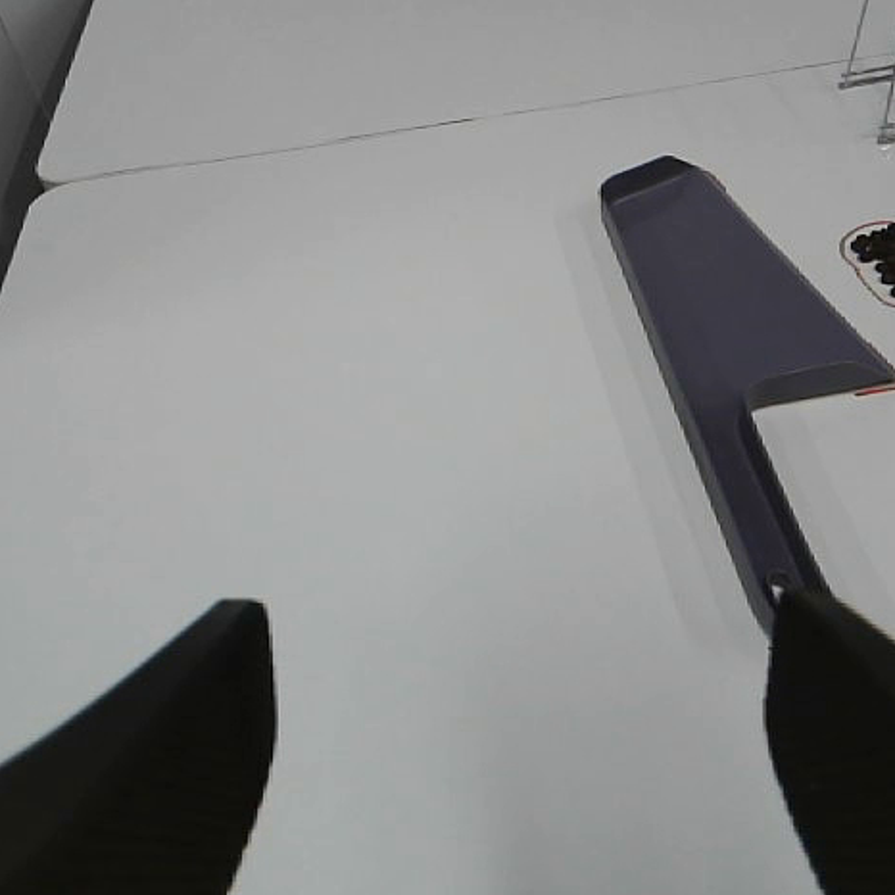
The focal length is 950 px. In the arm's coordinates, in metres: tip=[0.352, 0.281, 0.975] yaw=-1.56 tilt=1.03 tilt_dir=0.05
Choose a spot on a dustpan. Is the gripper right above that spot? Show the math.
Dustpan: at (730, 300)
Going straight down, the gripper lands: below the image
Offset right in the image ≈ 0.108 m
Offset up in the image ≈ 0.318 m
Image right, in the arm's axes = (cos(yaw), sin(yaw)) = (cos(-1.56), sin(-1.56)) = (0.011, -1.000)
Image up, in the arm's axes = (-sin(yaw), cos(yaw)) = (1.000, 0.011)
Move = offset right × image right + offset up × image up = 0.108 × (0.011, -1.000) + 0.318 × (1.000, 0.011) = (0.319, -0.105) m
New position = tip + move = (0.352, 0.281) + (0.319, -0.105) = (0.671, 0.176) m
Length of the move = √(0.319² + (-0.105)²) = 0.336 m
Lined up (within 0.02 m)? 0.336 ≥ 0.02, so no
